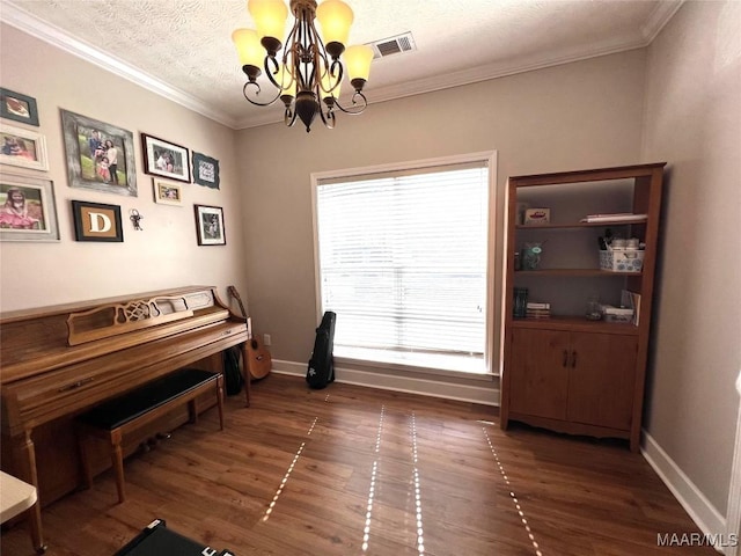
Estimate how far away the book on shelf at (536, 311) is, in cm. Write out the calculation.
Edge pixels: (526, 310), (550, 310)
True span: about 17.6 cm
Span in pixels = 550 - 526 = 24 px
Focal length: about 290 px
Distance from the camera = focal length * true span / span in pixels = 290 * 17.6 / 24 = 212.7 cm
